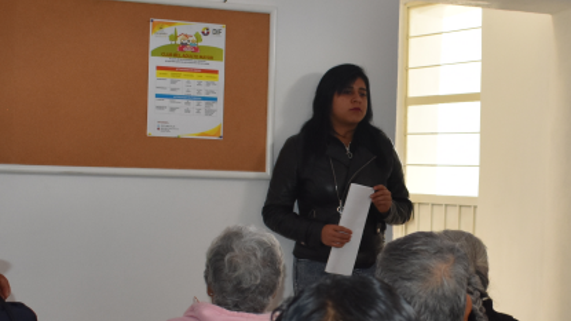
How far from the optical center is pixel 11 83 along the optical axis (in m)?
3.79

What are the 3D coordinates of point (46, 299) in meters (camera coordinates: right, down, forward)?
(-0.96, 0.58, 3.81)

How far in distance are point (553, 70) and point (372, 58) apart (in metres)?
1.32

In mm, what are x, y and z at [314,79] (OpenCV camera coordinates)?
(136, -356, 3978)

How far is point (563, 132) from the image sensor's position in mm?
4635

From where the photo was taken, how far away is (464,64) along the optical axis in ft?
19.2

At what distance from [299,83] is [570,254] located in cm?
175

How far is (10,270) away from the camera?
3786 mm

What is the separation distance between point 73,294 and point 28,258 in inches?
8.9

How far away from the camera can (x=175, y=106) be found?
389 cm

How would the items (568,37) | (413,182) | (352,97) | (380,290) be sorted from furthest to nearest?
(413,182)
(568,37)
(352,97)
(380,290)

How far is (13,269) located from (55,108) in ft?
2.21

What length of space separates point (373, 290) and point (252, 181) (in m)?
2.86

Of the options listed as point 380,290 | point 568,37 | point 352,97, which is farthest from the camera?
point 568,37

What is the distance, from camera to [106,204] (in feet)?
12.6

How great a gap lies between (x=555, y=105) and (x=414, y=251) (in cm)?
329

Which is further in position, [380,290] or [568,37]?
[568,37]

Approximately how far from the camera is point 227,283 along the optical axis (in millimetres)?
2214

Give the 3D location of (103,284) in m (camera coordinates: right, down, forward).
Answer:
(-0.74, 0.52, 3.84)

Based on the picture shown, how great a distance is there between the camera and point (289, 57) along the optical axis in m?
3.96

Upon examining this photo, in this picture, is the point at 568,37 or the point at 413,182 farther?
the point at 413,182

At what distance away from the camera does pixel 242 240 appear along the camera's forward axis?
88.9 inches
